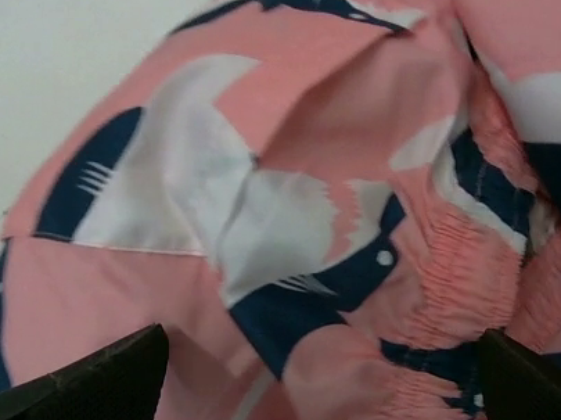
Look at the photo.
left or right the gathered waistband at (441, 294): right
